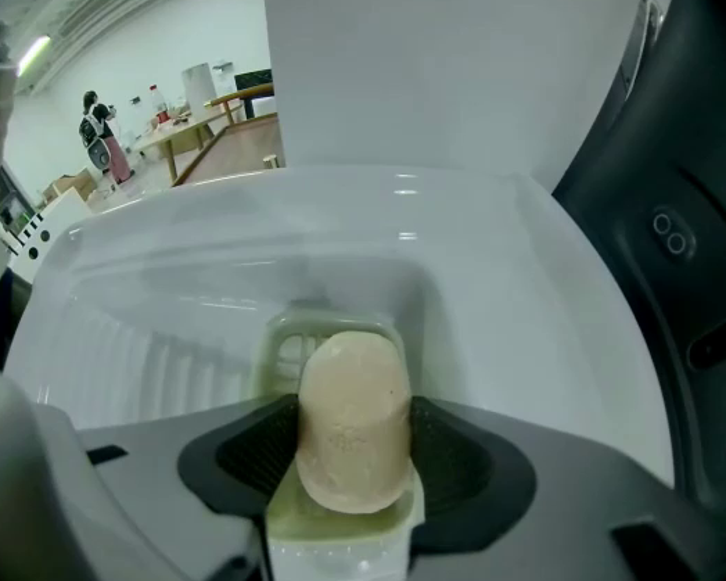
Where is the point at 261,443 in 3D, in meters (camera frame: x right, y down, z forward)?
(-0.036, 0.054, 0.059)

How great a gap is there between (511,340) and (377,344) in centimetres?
6.3

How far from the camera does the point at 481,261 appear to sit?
0.105 m

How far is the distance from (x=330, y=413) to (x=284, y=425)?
20 mm

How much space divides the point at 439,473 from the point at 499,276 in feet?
0.310

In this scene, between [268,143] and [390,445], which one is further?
[268,143]

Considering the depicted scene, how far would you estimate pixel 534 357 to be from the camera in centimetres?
7.7

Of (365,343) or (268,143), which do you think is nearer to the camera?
(365,343)

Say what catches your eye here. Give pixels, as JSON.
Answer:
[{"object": "pale green soap dish", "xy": [316, 340]}, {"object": "white sink", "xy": [165, 300]}]

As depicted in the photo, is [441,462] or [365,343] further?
[365,343]

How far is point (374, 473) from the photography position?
7.3 centimetres

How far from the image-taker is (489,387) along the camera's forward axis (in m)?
0.077

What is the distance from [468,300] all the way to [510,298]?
0.022 m

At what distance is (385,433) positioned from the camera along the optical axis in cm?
7.7

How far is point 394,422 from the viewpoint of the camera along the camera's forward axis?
0.259ft

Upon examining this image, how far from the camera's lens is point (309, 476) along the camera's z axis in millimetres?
75

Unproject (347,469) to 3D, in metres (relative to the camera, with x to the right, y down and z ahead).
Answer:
(-0.006, 0.077, 0.073)

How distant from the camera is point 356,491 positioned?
0.228 feet
